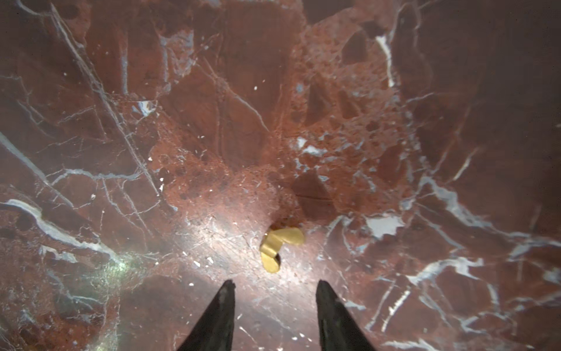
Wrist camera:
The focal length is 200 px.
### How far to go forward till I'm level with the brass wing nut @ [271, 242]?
About 3.0 cm, forward only.

